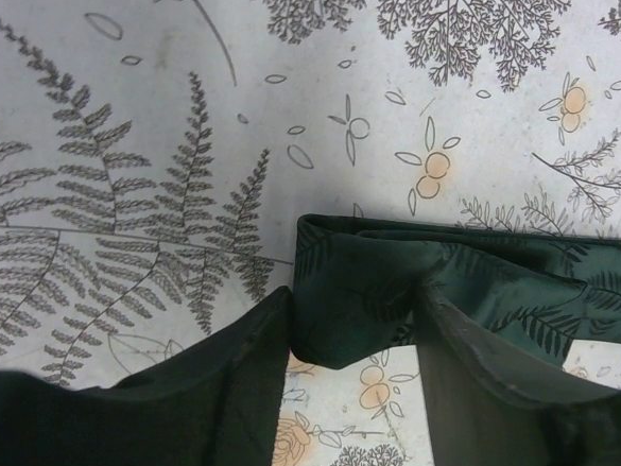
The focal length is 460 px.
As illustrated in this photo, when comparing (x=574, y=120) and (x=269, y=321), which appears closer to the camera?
(x=269, y=321)

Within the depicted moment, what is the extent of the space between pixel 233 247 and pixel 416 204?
6.3 centimetres

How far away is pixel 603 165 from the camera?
17.4cm

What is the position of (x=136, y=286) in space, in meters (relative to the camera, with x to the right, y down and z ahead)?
(-0.051, 0.016, 0.140)

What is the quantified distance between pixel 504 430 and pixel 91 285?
0.118 meters

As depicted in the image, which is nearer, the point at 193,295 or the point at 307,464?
the point at 193,295

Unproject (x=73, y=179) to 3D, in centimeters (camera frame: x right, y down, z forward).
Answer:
(-6.2, -1.4, 12.7)

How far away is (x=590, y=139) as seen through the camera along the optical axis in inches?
6.65

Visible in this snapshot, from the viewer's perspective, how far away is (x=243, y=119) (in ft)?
0.439

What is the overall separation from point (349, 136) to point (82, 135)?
7.4 centimetres

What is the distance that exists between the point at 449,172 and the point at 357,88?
0.045 m

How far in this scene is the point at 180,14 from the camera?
12.2cm

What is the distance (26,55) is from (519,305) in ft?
0.540

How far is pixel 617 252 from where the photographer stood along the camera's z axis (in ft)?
0.599

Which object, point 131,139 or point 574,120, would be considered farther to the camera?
point 574,120

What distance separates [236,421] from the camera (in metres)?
0.083

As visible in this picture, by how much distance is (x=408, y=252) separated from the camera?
0.460 feet

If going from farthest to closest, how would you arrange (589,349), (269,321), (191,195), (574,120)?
(589,349) → (574,120) → (191,195) → (269,321)

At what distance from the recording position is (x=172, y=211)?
5.37 inches

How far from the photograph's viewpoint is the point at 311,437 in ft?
0.572

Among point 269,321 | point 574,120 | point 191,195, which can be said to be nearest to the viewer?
point 269,321

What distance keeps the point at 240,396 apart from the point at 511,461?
49 millimetres

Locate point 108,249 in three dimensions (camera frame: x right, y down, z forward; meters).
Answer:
(-0.056, 0.005, 0.135)
